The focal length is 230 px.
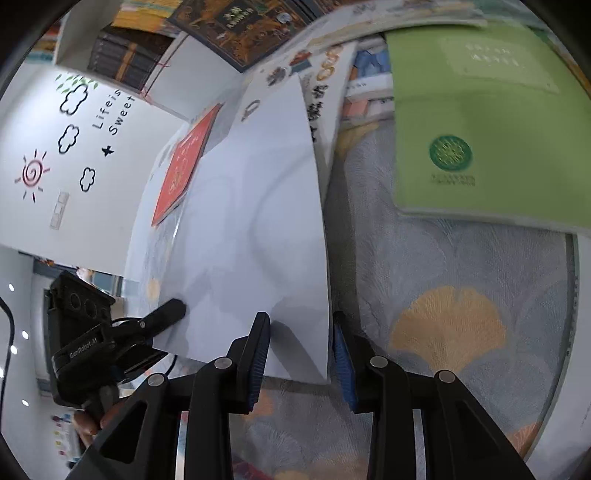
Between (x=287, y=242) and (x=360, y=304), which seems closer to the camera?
(x=360, y=304)

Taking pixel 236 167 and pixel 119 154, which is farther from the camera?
pixel 119 154

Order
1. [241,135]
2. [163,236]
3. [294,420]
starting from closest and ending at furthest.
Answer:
[294,420], [241,135], [163,236]

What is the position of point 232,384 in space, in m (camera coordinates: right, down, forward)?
(-0.023, 0.043, 0.068)

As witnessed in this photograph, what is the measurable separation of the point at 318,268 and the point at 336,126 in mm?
91

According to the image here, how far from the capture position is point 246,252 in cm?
14.9

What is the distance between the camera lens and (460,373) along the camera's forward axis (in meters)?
0.071

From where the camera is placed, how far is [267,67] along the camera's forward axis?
0.678 feet

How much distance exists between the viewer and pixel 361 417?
9.4cm

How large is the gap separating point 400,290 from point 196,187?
22.3 cm

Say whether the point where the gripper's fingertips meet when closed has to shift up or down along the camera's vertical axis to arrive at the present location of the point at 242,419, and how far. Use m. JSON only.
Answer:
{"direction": "down", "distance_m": 0.086}

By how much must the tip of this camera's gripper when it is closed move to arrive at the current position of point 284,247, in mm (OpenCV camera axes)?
(-9, -44, 1)

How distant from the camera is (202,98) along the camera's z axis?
1.498 ft

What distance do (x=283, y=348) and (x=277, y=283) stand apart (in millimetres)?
36

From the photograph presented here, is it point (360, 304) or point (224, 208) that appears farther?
point (224, 208)

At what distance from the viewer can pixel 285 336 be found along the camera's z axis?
0.388ft

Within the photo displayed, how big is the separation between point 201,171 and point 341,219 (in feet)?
0.613

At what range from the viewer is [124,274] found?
23.12 inches

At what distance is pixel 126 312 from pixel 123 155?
1.374m

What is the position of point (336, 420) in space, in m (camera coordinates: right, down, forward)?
(0.021, 0.087, 0.101)

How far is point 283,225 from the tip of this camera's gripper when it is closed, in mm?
59

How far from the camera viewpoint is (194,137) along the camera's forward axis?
1.164ft

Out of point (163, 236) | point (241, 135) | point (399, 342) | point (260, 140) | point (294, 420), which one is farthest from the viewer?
point (163, 236)

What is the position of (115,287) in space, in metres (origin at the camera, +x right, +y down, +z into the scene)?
(-1.377, 0.198, 1.298)

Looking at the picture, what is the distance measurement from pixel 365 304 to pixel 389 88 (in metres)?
0.133

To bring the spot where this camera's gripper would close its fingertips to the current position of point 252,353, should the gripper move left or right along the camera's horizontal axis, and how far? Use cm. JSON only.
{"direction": "left", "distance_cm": 1.9}

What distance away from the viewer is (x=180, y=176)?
329 mm
